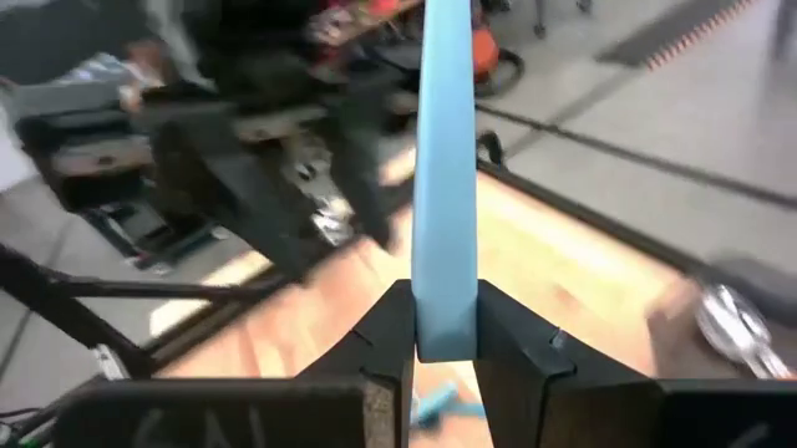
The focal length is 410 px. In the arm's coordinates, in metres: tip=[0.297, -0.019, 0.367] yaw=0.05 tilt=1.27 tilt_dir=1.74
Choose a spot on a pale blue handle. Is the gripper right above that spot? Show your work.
Pale blue handle: at (443, 218)
Spot straight below the gripper: (439, 295)
Error right in the image ≈ 0.009 m
Error up in the image ≈ 0.002 m
Image right, in the arm's axes = (cos(yaw), sin(yaw)) = (cos(0.05), sin(0.05)) = (0.999, 0.050)
Image up, in the arm's axes = (-sin(yaw), cos(yaw)) = (-0.050, 0.999)
Move = error right × image right + error up × image up = 0.009 × (0.999, 0.050) + 0.002 × (-0.050, 0.999) = (0.009, 0.002) m
New position = tip + move = (0.297, -0.019) + (0.009, 0.002) = (0.306, -0.017) m
Distance to move = √(0.009² + 0.002²) = 0.009 m
Lined up (within 0.02 m)? 0.009 < 0.02, so yes
